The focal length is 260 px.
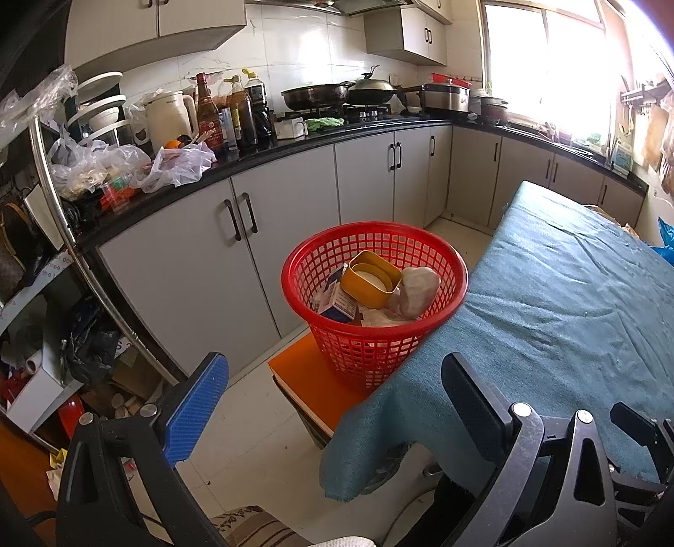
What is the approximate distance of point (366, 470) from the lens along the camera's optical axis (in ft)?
0.645

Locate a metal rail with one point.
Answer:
[81, 262]

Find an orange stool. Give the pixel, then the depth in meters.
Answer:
(312, 375), 0.376 meters

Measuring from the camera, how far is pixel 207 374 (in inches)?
3.45

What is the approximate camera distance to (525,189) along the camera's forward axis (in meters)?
0.483

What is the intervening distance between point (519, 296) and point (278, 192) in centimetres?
68.3

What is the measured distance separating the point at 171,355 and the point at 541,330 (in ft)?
2.853

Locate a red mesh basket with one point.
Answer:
(375, 302)

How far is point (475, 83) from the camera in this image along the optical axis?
1.408 m

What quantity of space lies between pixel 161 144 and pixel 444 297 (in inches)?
34.57

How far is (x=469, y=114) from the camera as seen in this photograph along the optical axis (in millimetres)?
1493

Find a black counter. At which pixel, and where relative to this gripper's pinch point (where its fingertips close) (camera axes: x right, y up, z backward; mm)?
(295, 147), offset (-118, 430, -561)

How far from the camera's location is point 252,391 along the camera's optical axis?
906mm

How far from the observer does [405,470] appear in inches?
25.47

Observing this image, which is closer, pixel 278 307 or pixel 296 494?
pixel 296 494

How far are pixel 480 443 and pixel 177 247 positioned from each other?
0.687 meters

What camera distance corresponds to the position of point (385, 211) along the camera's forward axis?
1.207 meters

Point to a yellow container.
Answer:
[371, 279]

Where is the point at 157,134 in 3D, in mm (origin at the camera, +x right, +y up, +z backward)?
(-567, 463, -582)

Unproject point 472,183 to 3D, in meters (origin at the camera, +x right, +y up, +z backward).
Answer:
(0.940, 0.667, -1.514)

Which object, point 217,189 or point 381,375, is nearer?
point 381,375
